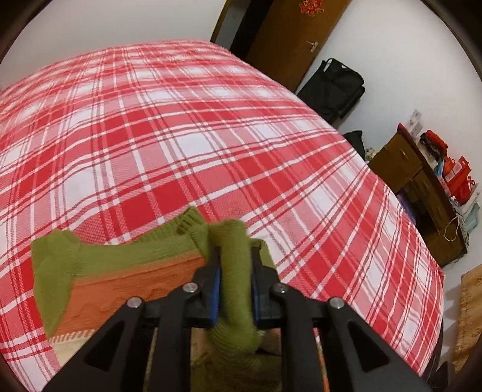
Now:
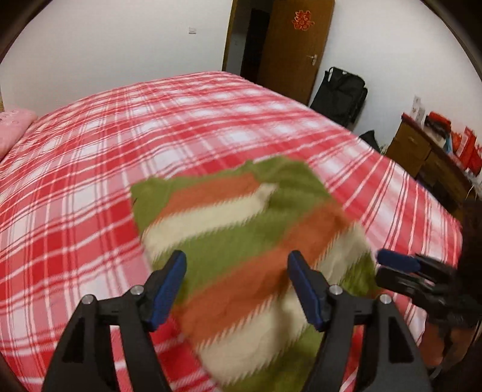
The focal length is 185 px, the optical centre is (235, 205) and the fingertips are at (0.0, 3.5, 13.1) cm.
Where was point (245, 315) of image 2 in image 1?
out of view
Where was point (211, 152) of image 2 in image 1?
[142, 177]
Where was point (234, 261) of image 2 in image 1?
out of view
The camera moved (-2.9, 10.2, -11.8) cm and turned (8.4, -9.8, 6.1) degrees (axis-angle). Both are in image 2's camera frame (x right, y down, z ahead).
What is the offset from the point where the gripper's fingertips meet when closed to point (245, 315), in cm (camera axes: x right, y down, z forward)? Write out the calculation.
Match in image 1: out of view, so can't triangulate
Estimated depth ≈ 11.7 cm
Right of the camera ≈ 0.7 cm
Down from the camera ≈ 8.0 cm
Offset = (right, down, depth) − fingertips = (0.7, 8.0, 11.7) − (0.0, 3.5, 13.1) = (0.7, 4.5, -1.4) cm
Between the fingers? no
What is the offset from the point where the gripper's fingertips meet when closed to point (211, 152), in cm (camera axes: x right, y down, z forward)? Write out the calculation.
Match in image 1: (142, 177)
Lens distortion: large, but it has little effect on this depth
Without the rotation = (142, 177) rotated by (-8.4, 9.8, -6.1) degrees = (179, 213)
Parallax in y = 213 − 152 = 61 px
Pixels from centre = 213 − 205 = 8 px
Depth = (focal length × move down − pixels from centre × move ahead) ÷ parallax = (185 × 10.2 − 8 × (-11.8)) ÷ 61 = (1887 − (-94.4)) ÷ 61 = 1981.4 ÷ 61 = 32.5 cm
Right of the camera ≈ -4.5 cm
Down from the camera ≈ -9.7 cm
Offset = (right, down, depth) − fingertips = (-4.5, -9.7, 32.5) − (0.0, 3.5, 13.1) = (-4.5, -13.2, 19.4) cm
Between the fingers? no
